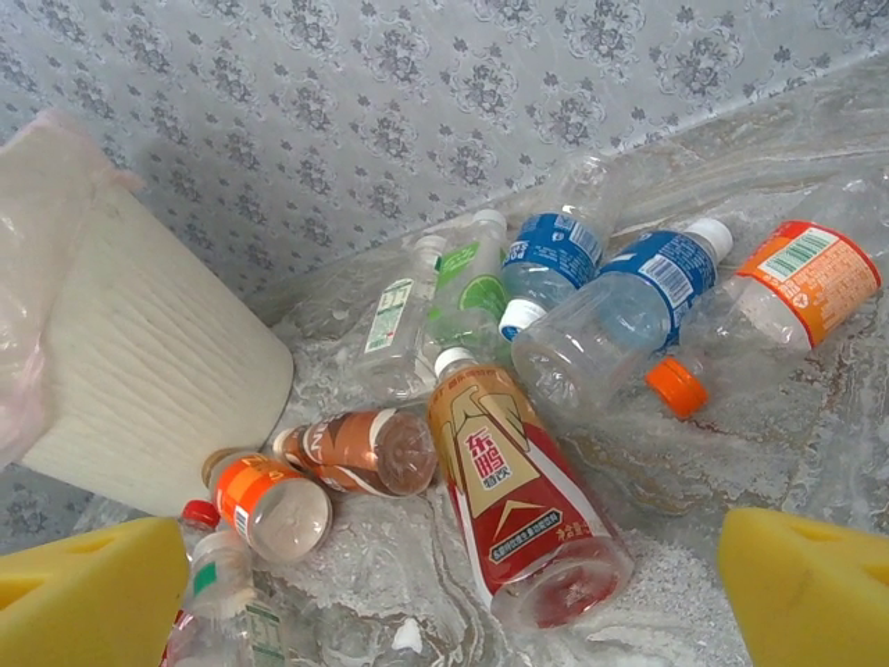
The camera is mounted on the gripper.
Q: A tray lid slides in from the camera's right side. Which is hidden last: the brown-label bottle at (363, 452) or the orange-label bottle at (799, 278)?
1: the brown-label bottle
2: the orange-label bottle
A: 1
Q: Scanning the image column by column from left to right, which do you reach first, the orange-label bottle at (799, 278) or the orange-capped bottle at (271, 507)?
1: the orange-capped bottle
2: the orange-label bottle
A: 1
